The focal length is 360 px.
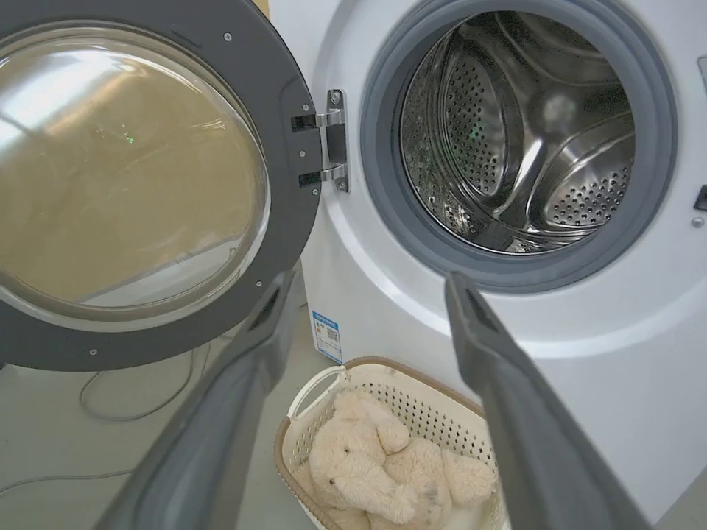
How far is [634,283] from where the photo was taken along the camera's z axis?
1.137 ft

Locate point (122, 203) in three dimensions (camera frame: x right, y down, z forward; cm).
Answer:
(-22.8, -6.1, 35.8)

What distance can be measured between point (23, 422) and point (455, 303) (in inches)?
37.37

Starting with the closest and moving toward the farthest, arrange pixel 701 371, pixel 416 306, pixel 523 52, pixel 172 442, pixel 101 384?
1. pixel 172 442
2. pixel 701 371
3. pixel 416 306
4. pixel 523 52
5. pixel 101 384

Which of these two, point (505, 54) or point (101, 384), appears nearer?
point (505, 54)

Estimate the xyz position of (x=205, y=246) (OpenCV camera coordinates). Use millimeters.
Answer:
(-166, -21, 411)

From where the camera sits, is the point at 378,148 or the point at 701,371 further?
the point at 378,148

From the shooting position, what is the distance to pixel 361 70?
0.45 m

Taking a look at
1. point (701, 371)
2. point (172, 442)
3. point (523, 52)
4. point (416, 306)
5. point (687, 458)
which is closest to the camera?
point (172, 442)

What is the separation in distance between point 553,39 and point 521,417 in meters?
0.72

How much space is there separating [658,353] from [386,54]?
0.44 metres

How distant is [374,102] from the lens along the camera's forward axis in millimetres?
452

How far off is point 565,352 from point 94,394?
88.2cm

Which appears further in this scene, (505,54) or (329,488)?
(505,54)

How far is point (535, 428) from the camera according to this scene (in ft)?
0.21

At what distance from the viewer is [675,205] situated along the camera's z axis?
0.30 m

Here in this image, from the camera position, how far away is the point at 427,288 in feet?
1.73

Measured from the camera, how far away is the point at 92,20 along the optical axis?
0.31m

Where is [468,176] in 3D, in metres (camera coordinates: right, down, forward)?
(0.264, -0.202, 0.807)

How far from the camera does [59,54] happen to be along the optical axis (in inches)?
11.91

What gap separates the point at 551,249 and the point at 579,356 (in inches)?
5.03

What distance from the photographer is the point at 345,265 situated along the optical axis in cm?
59.8

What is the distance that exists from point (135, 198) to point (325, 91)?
0.28 m
